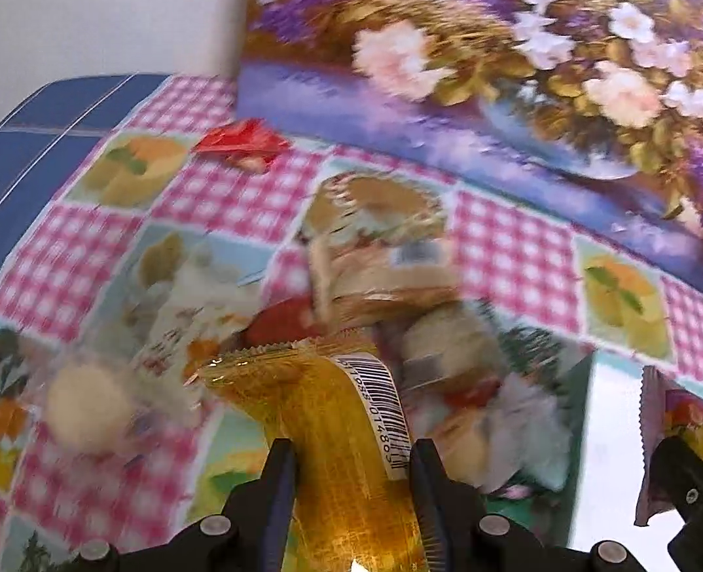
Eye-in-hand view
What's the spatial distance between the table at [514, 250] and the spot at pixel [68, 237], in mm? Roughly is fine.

389

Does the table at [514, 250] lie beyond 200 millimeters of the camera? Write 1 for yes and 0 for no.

1

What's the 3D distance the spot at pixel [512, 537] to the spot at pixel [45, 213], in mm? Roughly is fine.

429

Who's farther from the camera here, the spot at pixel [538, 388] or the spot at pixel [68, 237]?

spot at pixel [68, 237]

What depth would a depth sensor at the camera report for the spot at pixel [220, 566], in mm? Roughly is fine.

62

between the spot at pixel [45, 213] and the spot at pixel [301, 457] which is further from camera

spot at pixel [45, 213]

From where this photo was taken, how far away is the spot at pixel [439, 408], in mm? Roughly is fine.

240

